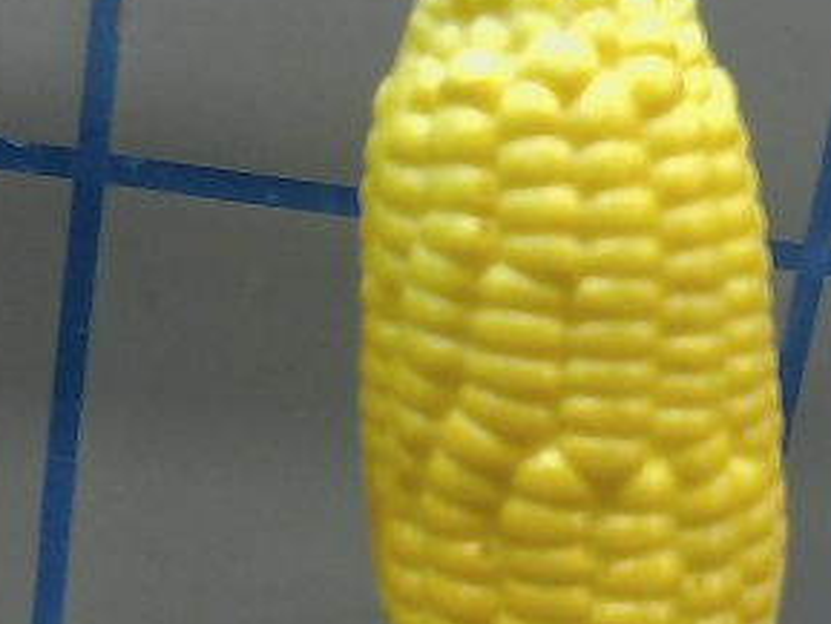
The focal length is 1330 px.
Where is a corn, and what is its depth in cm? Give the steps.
Position in the image: (567, 340)
Edges: (364, 332), (769, 320)
Span in pixels = √((769 - 364)² + (332 - 320)²) = 405 px
Physical span ≈ 4.1 cm
Distance = focal length × physical span / span in pixels = 1330 × 4.1 / 405 = 13.5 cm
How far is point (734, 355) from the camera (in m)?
0.13
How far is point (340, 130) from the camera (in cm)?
42.3
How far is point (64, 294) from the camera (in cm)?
42.6
